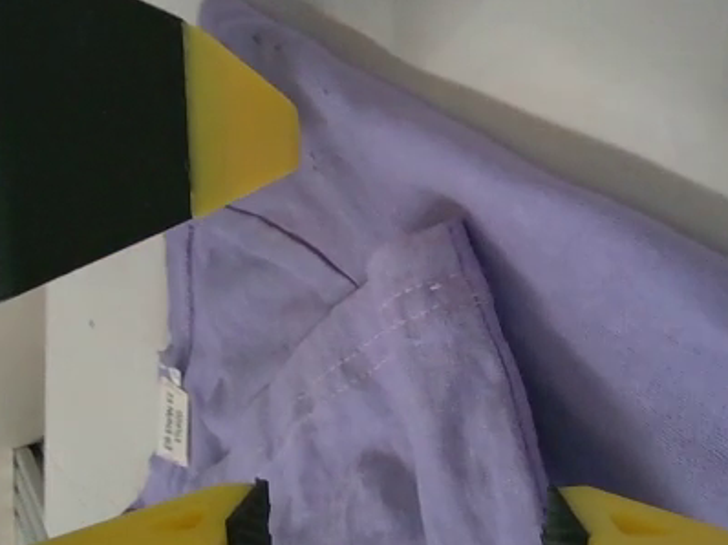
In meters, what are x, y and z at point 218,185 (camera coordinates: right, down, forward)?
(-0.027, -0.016, 0.137)

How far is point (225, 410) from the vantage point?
0.843ft

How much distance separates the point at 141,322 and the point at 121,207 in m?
0.218

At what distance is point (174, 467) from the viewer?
31.2cm

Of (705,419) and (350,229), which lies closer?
(705,419)

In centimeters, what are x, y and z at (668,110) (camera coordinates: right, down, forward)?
(5.1, -2.7, 11.8)

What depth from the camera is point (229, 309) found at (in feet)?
0.822

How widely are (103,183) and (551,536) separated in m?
0.091

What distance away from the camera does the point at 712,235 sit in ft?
0.375

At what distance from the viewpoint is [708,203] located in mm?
114

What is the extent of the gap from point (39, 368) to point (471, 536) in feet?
1.754

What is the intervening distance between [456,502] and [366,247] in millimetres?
69

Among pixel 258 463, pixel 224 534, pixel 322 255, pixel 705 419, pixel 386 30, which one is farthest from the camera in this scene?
pixel 258 463

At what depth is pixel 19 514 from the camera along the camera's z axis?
0.640 meters

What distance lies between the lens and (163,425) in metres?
0.315

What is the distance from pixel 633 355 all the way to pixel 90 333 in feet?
1.118

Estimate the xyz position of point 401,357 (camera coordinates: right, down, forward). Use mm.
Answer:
(9, 19, 164)

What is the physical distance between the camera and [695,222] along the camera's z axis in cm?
11.6

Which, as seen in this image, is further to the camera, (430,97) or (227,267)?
(227,267)

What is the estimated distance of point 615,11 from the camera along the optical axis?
0.123 metres

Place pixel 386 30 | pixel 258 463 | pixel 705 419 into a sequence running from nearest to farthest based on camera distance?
pixel 705 419, pixel 386 30, pixel 258 463

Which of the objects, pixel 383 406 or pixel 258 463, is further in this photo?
pixel 258 463

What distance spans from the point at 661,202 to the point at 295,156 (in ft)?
0.259
